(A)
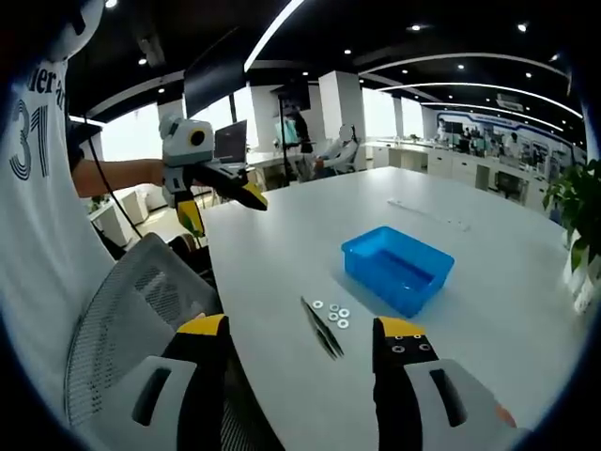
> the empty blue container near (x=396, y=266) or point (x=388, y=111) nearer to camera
the empty blue container near (x=396, y=266)
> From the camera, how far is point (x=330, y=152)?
roughly 2.35 m
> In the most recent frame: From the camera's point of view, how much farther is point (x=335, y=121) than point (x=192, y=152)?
roughly 3.67 m
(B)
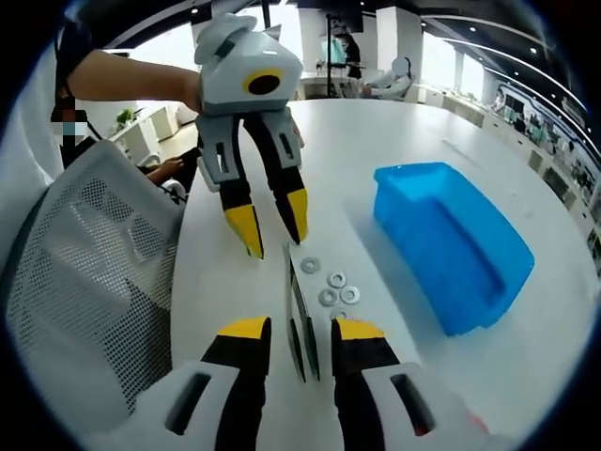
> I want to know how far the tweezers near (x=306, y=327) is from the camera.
roughly 0.13 m
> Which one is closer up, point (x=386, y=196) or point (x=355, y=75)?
point (x=386, y=196)
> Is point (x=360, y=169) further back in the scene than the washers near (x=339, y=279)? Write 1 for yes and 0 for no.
1
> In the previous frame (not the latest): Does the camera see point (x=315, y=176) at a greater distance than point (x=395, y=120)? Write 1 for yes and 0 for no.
0
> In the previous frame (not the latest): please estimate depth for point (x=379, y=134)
roughly 4.54 m
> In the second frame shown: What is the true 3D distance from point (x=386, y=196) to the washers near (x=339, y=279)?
roughly 0.09 m
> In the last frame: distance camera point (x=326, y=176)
roughly 0.27 m
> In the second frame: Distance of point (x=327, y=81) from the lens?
roughly 1.73 m
